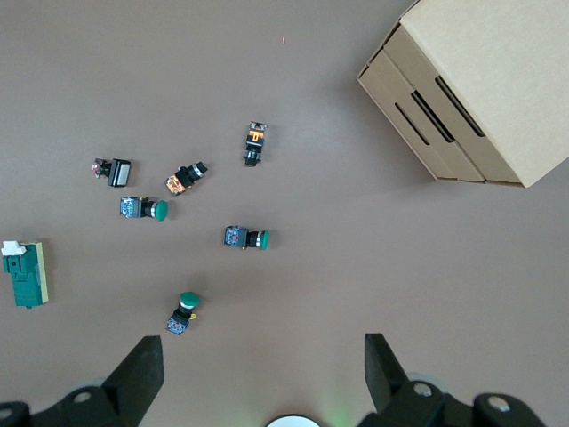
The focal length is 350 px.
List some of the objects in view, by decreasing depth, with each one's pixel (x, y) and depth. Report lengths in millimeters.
1. small toy figure: [178, 323]; 654 mm
2. small toy figure: [236, 236]; 634 mm
3. small toy figure: [25, 263]; 631 mm
4. small toy figure: [131, 206]; 626 mm
5. small toy figure: [183, 180]; 623 mm
6. small toy figure: [117, 171]; 616 mm
7. small toy figure: [255, 137]; 603 mm
8. beige drawer cabinet: [478, 91]; 381 mm

